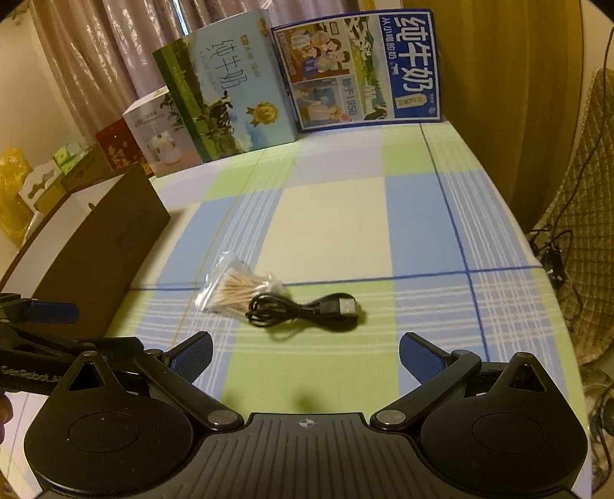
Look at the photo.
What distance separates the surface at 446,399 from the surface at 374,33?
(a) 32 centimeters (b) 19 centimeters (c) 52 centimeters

(c)

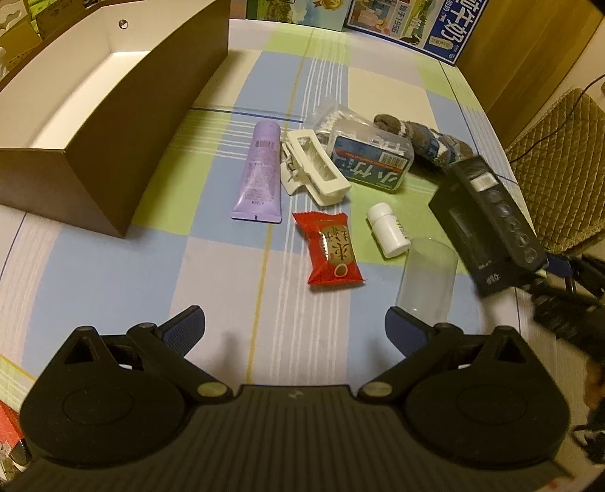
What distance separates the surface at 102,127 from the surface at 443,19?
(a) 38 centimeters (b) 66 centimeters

(b)

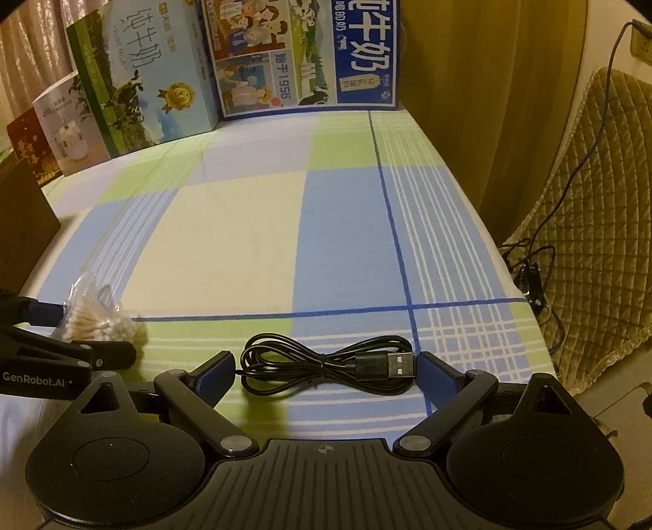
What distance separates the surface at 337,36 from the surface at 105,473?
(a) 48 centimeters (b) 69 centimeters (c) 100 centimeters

(a)

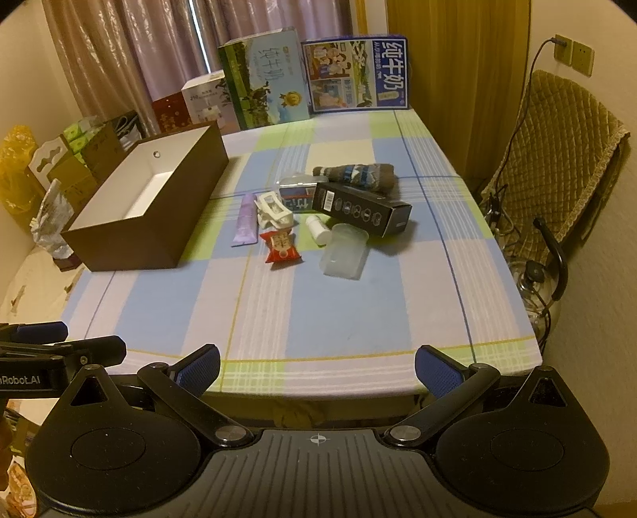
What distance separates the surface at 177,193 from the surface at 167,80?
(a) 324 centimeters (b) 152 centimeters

(b)

